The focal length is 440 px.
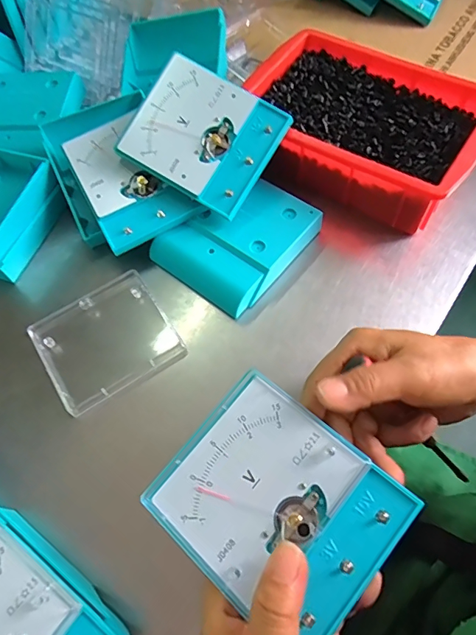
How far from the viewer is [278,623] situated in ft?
0.630

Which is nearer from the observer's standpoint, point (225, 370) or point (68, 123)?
point (225, 370)

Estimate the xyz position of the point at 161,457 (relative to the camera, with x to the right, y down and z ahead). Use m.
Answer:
(-0.055, 0.100, 0.316)

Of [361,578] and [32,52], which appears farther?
[32,52]

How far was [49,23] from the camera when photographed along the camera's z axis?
1.613ft

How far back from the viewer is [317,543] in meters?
0.226

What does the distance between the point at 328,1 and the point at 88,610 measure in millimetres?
631

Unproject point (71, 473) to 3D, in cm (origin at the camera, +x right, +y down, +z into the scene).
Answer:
(-11.5, 10.8, 30.5)

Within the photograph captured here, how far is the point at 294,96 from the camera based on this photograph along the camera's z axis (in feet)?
1.326

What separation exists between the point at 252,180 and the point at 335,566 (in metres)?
0.278

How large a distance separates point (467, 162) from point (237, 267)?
19.1cm

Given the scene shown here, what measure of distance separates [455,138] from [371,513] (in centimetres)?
31.4

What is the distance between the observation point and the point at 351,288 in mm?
359

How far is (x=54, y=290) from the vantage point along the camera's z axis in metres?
0.375

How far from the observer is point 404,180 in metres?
0.334

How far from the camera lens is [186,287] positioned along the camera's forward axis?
1.216ft

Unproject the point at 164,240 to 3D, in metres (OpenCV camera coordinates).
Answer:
(-0.061, -0.064, 0.369)

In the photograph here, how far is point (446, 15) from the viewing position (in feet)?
1.642

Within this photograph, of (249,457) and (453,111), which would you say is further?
(453,111)

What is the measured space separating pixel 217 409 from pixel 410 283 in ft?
0.655

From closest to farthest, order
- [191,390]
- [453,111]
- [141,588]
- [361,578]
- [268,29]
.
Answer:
[361,578], [141,588], [191,390], [453,111], [268,29]

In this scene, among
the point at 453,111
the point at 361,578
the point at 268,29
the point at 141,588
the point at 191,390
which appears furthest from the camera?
the point at 268,29

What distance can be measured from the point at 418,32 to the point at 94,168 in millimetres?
390
